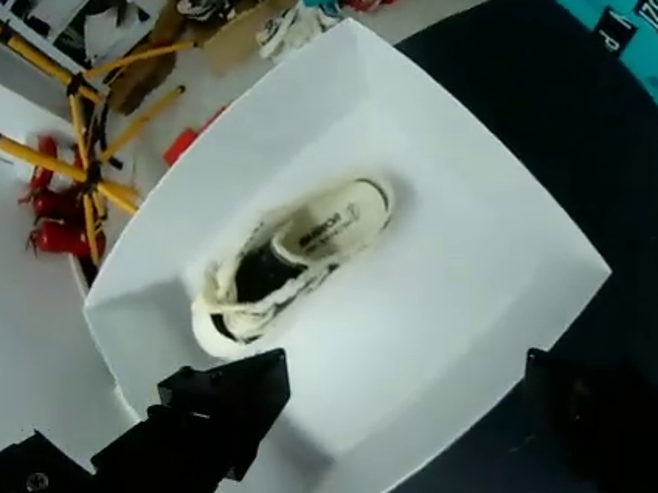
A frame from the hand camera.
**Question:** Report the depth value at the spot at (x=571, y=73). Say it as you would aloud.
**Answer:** Thirty-one centimetres.

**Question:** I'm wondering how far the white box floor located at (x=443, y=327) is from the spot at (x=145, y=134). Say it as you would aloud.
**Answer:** One hundred sixty-five centimetres.

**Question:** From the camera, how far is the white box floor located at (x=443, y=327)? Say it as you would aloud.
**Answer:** Thirty-two centimetres.

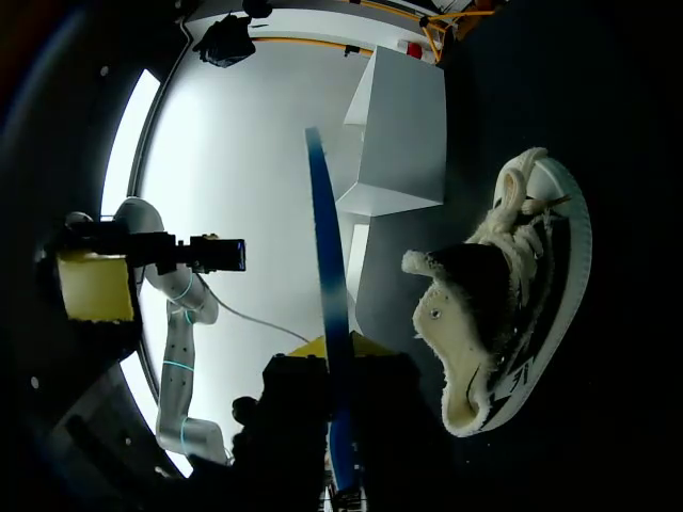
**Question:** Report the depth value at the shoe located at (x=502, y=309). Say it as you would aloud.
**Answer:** Nine centimetres.

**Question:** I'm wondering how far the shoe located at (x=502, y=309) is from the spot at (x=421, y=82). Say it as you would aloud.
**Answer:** Thirty-nine centimetres.

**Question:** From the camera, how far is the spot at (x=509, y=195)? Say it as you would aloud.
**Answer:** Eleven centimetres.

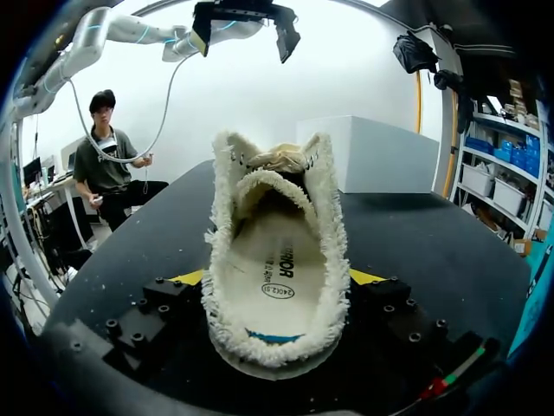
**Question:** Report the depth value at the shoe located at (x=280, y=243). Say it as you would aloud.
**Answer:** Thirteen centimetres.

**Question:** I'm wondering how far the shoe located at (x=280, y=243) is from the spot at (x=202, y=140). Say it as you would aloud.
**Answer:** One hundred fifty-four centimetres.

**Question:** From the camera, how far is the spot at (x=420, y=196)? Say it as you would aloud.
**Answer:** Thirty-four centimetres.

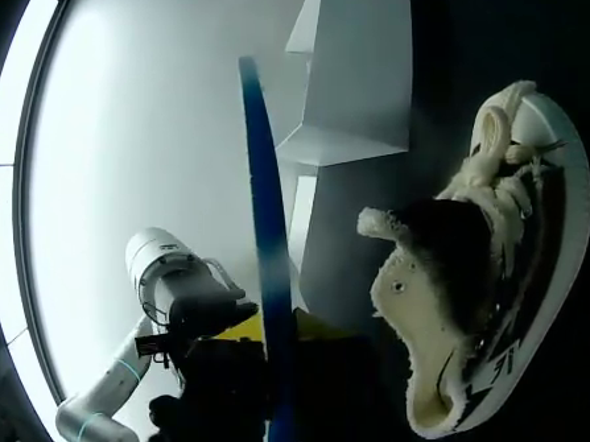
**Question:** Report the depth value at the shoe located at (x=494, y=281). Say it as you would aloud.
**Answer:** Ten centimetres.

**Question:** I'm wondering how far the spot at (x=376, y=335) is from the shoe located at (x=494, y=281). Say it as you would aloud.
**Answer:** Twenty-seven centimetres.

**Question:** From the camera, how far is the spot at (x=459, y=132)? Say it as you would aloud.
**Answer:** Twenty-three centimetres.

